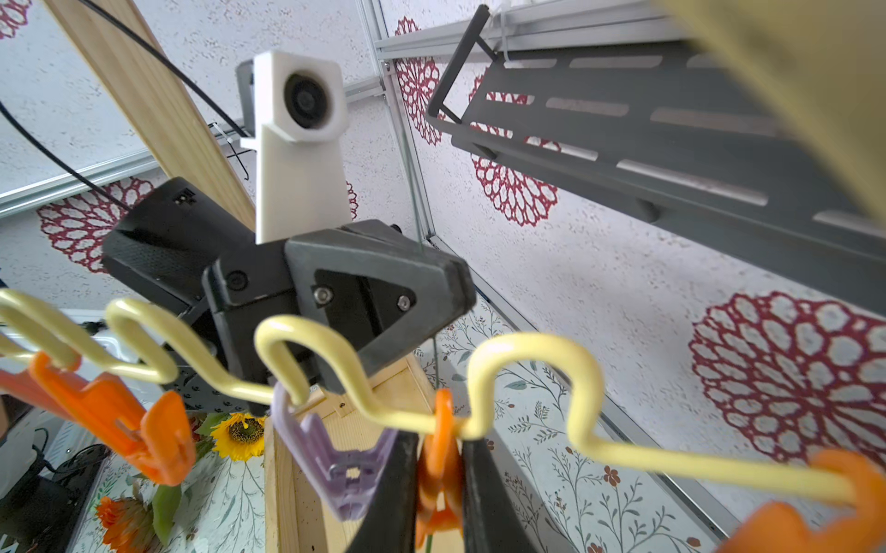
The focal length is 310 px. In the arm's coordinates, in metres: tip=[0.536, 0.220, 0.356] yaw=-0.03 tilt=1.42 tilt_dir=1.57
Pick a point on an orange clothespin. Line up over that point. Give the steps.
Orange clothespin: pixel (441, 473)
Spot straight below the gripper: (441, 447)
Error right in the picture: about 0.003 m
Error up in the picture: about -0.013 m
Picture right, in the arm's axes = (cos(yaw), sin(yaw)) = (cos(-0.03), sin(-0.03)) = (1.000, -0.030)
Picture up, in the arm's axes = (-sin(yaw), cos(yaw)) = (0.030, 1.000)
Move = error right * picture right + error up * picture up = 0.003 * (1.000, -0.030) + (-0.013) * (0.030, 1.000) = (0.003, -0.013) m
Target = tip + move = (0.536, 0.220) + (0.003, -0.013) = (0.539, 0.207) m
Distance to move = sqrt(0.003^2 + (-0.013)^2) = 0.013 m
Lined up already (within 0.02 m)? 0.013 < 0.02, so yes
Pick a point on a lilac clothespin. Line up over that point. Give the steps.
Lilac clothespin: pixel (306, 432)
Spot straight below the gripper: (441, 447)
Error right in the picture: about -0.050 m
Error up in the picture: about 0.010 m
Picture right, in the arm's axes = (cos(yaw), sin(yaw)) = (cos(-0.03), sin(-0.03)) = (1.000, -0.030)
Picture up, in the arm's axes = (-sin(yaw), cos(yaw)) = (0.030, 1.000)
Move = error right * picture right + error up * picture up = -0.050 * (1.000, -0.030) + 0.010 * (0.030, 1.000) = (-0.050, 0.011) m
Target = tip + move = (0.536, 0.220) + (-0.050, 0.011) = (0.486, 0.231) m
Distance to move = sqrt((-0.050)^2 + 0.011^2) = 0.051 m
Lined up already (within 0.02 m)? 0.051 >= 0.02, so no
